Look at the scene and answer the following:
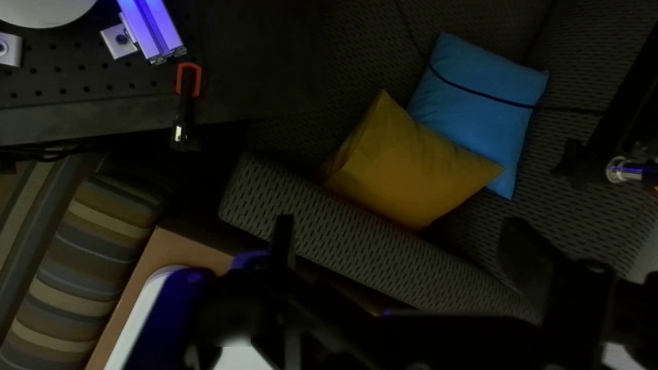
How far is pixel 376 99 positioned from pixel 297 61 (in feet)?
0.69

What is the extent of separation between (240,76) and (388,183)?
339mm

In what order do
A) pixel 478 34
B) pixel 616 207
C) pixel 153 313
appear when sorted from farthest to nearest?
pixel 478 34 > pixel 616 207 > pixel 153 313

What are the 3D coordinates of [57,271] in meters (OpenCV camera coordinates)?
(-0.411, 0.127, 0.573)

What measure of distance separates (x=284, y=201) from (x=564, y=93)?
0.59 meters

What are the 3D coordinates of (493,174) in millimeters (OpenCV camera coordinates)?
(321, -25, 738)

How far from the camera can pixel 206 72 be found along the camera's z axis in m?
0.49

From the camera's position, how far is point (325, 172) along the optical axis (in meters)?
0.75

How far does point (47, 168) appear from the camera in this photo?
705 millimetres

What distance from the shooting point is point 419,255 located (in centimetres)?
71.6

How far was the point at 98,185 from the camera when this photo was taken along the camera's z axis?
0.59m

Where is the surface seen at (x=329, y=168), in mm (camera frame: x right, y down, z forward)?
(1, -36, 741)

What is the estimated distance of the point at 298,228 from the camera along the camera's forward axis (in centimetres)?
66.6

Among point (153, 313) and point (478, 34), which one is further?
point (478, 34)

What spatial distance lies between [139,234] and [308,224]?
275 millimetres

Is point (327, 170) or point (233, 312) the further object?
point (327, 170)

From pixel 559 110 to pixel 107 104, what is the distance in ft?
2.53

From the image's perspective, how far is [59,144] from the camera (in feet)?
1.87

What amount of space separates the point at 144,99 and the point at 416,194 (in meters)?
0.48

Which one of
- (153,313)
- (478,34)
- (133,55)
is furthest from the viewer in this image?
(478,34)

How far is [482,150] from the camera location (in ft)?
2.43

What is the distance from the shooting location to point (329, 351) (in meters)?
0.08

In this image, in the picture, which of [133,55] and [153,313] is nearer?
[153,313]
